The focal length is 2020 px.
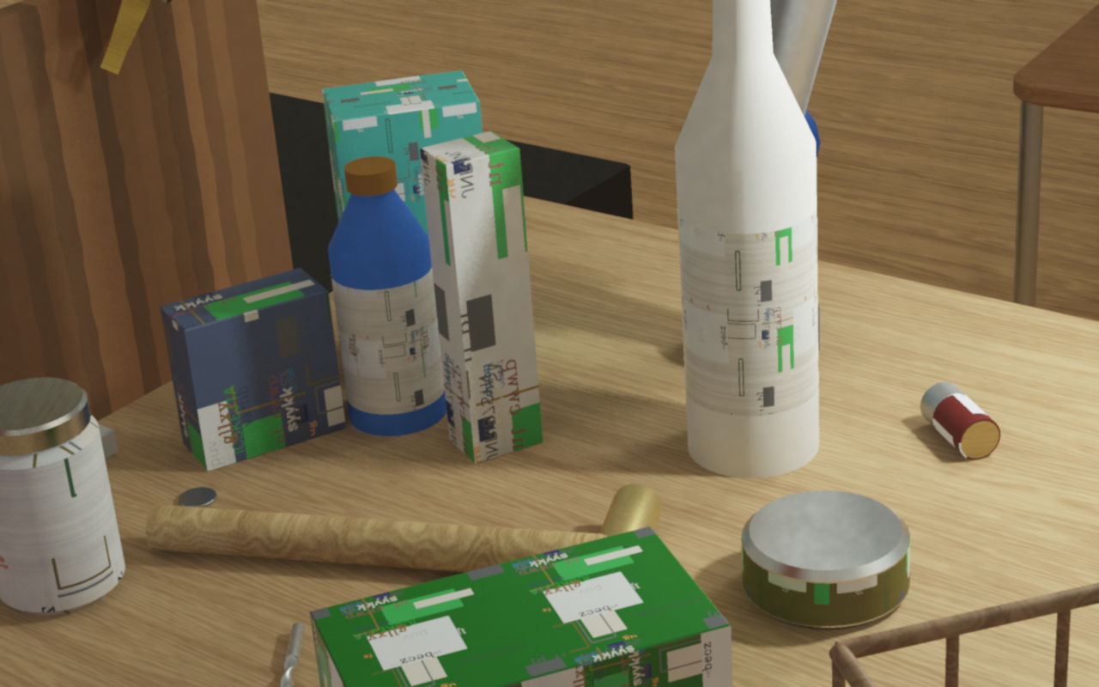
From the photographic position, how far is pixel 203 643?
102.9 centimetres

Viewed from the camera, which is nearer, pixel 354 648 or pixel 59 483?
pixel 354 648

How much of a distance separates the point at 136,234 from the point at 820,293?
0.57 m

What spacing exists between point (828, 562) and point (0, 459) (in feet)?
1.37

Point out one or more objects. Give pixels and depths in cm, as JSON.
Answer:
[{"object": "box", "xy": [254, 367], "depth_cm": 118.0}, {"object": "can", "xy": [826, 559], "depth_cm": 99.5}]

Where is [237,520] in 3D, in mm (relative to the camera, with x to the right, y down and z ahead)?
(-169, 96, 1089)

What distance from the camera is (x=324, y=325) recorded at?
3.916 feet

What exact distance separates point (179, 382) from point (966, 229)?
85.93 inches

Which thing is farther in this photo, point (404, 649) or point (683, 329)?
point (683, 329)

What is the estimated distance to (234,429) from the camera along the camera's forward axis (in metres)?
1.19

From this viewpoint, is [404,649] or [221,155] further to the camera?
[221,155]

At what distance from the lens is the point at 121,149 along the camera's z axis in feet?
5.17

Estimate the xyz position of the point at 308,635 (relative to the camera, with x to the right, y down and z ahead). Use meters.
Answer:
(-0.123, 0.149, 1.029)

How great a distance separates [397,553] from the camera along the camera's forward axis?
1.07 meters

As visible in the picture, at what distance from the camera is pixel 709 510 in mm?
1112

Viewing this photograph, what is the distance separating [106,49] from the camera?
1542mm

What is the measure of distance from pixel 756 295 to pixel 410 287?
0.21 meters

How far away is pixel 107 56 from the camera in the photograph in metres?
1.47
